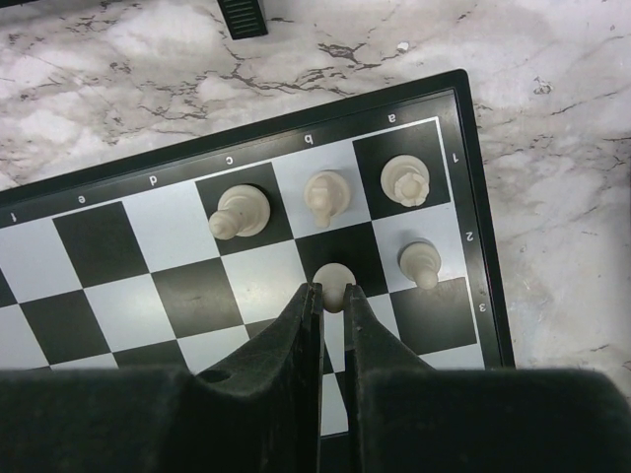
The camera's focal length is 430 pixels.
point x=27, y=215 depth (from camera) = 0.18 m
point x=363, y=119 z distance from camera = 0.16 m
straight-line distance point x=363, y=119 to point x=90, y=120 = 0.12 m
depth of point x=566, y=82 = 0.16 m
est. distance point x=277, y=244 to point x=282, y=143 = 0.04 m
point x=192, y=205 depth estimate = 0.17 m
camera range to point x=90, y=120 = 0.19 m
